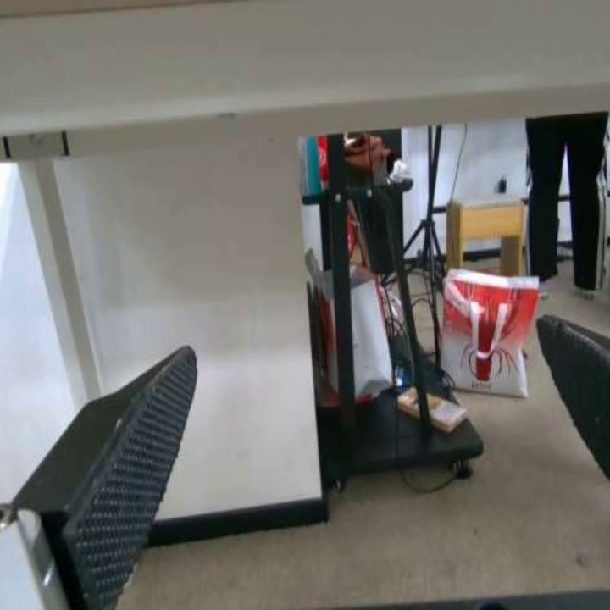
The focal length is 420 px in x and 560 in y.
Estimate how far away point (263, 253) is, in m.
0.84
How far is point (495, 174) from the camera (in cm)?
296.2
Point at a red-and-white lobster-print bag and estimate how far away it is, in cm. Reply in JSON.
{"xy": [489, 312], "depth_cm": 136.3}
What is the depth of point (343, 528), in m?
0.98
